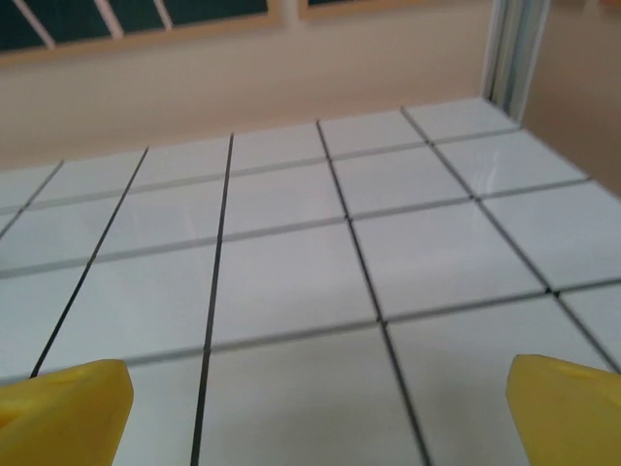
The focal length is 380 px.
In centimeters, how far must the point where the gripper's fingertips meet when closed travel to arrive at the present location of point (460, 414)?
11.2

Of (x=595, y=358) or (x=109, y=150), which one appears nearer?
(x=595, y=358)

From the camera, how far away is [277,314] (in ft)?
0.754

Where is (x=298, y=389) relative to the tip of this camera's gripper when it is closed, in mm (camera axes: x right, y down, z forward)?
(-8, 42, 97)

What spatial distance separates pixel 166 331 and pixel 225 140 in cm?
26.8

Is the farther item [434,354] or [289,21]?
[289,21]

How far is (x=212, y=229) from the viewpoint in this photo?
0.304 metres

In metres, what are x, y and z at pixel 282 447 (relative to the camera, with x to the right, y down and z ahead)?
(-0.012, 0.093, 0.170)

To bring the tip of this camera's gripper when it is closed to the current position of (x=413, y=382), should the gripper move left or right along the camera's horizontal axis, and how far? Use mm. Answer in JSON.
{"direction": "right", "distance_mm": 49}

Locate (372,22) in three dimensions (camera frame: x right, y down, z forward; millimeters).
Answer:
(70, -241, 428)

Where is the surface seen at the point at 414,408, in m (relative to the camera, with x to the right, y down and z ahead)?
(0.048, 0.079, 0.176)

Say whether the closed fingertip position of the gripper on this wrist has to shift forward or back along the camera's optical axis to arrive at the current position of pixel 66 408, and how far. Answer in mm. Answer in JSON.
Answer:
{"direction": "back", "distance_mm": 21}

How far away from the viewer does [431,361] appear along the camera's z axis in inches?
7.63

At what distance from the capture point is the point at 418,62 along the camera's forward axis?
0.459 m

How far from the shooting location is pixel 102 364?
0.086 metres

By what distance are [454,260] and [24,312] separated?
0.288 metres

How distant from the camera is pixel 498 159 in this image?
33.8 centimetres

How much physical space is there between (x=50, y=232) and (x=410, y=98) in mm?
416

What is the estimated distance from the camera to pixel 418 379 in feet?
0.614

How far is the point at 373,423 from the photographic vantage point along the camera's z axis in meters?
0.173

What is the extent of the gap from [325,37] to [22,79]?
1.116ft

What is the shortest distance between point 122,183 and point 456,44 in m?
0.408

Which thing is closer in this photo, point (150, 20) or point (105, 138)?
point (150, 20)

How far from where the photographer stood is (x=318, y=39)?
1.417 ft

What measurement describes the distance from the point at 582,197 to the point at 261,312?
0.249 meters

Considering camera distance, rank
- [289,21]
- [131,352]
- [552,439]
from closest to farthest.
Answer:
[552,439], [131,352], [289,21]

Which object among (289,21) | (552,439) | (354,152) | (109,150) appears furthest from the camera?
(109,150)
